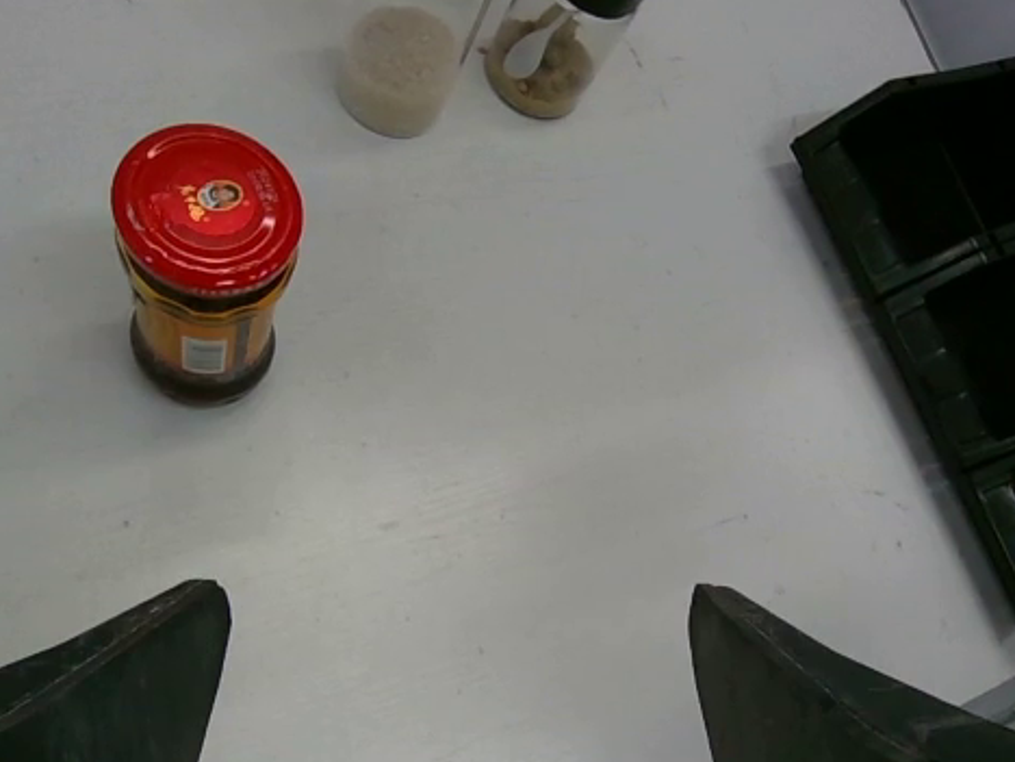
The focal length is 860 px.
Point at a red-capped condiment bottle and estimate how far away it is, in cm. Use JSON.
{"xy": [204, 202], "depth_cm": 30.0}
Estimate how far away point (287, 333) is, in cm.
44.1
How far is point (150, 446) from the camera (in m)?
0.406
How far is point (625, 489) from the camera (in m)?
0.484
